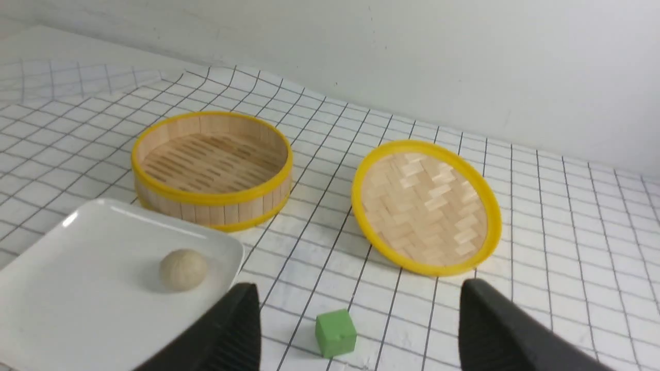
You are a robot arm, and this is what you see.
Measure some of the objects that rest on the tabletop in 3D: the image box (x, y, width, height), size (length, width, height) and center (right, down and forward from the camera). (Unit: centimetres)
1. green block: [316, 309, 41, 49], [3.6, 3.4, 3.6], [0.4, 16.2, 50.1] cm

